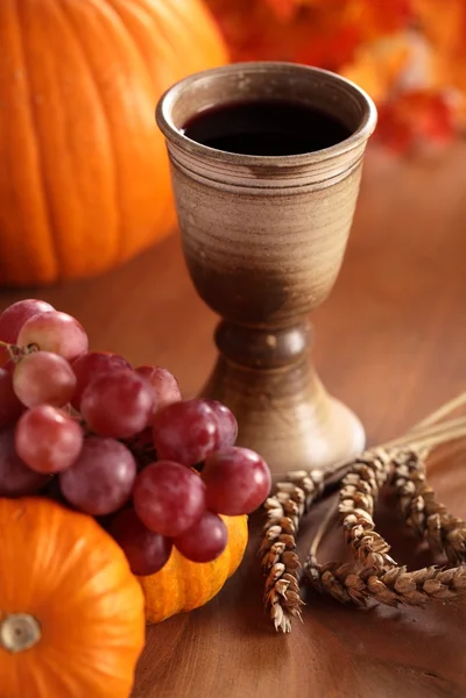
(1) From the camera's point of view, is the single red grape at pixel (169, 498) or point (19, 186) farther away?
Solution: point (19, 186)
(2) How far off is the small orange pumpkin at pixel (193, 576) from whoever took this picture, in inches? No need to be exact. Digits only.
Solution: 22
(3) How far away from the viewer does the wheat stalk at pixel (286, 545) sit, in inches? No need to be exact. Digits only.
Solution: 23
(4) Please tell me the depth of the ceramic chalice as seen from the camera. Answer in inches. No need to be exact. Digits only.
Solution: 22
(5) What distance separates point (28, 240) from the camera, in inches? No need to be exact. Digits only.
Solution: 28
